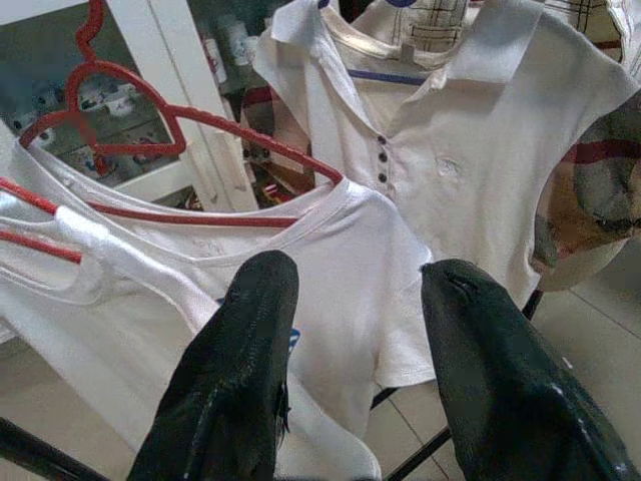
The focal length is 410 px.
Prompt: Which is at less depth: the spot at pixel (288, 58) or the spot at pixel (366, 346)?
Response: spot at pixel (366, 346)

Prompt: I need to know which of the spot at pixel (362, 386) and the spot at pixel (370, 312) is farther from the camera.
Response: spot at pixel (362, 386)

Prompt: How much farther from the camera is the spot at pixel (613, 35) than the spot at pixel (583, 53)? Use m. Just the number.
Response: 0.090

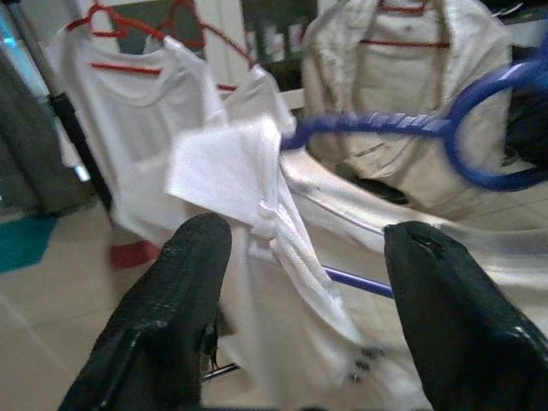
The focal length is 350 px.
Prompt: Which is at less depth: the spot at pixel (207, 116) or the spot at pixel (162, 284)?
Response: spot at pixel (162, 284)

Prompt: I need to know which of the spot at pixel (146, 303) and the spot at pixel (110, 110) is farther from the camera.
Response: spot at pixel (110, 110)

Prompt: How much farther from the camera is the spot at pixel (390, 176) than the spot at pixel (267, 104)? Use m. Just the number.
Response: 0.244

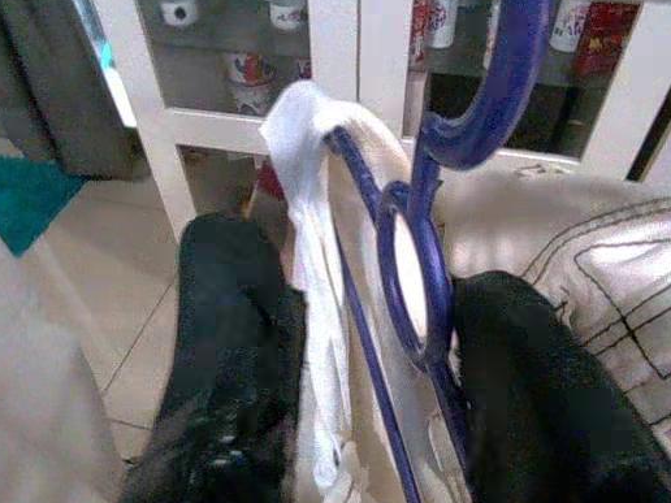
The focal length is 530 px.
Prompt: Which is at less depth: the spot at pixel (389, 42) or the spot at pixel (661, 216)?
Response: spot at pixel (661, 216)

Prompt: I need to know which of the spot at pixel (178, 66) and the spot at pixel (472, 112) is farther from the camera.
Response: spot at pixel (178, 66)

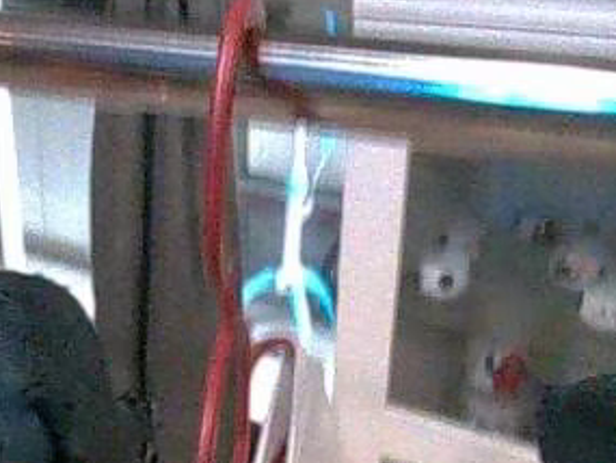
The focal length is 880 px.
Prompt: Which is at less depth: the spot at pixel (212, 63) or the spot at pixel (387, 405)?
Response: spot at pixel (212, 63)

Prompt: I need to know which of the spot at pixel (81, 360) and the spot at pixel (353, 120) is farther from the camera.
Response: spot at pixel (353, 120)

